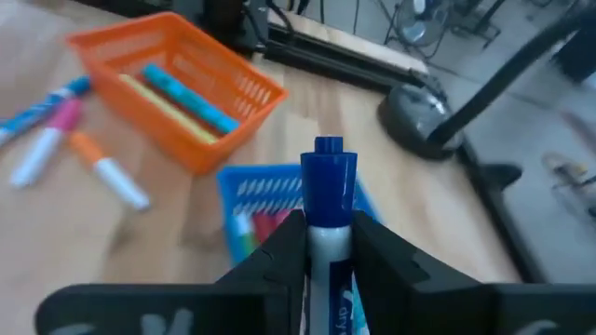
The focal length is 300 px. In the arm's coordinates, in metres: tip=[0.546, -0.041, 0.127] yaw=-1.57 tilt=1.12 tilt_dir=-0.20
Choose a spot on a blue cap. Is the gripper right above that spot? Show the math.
Blue cap: pixel (328, 181)
Going straight down, the gripper lands at: (329, 220)
Gap right in the image ≈ -0.012 m
Gap up in the image ≈ -0.003 m
Image right, in the arm's axes = (cos(yaw), sin(yaw)) = (cos(-1.57), sin(-1.57)) = (0.001, -1.000)
Image up, in the arm's axes = (-sin(yaw), cos(yaw)) = (1.000, 0.001)
Move = gap right × image right + gap up × image up = -0.012 × (0.001, -1.000) + (-0.003) × (1.000, 0.001) = (-0.003, 0.012) m
Goal = tip + move = (0.546, -0.041) + (-0.003, 0.012) = (0.543, -0.029) m
Length of the move = √((-0.003)² + 0.012²) = 0.012 m
Lined up (within 0.02 m)? 0.012 < 0.02, so yes
